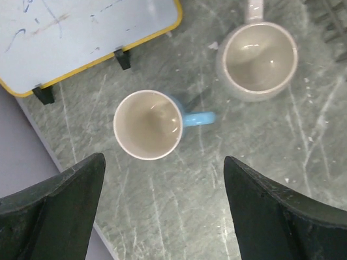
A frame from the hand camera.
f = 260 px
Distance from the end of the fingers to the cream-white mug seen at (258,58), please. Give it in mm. Approximately 261 mm.
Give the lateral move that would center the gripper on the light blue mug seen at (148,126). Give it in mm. About 31 mm left.
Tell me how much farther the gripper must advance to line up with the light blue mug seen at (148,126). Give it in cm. That'd be 18.0 cm.
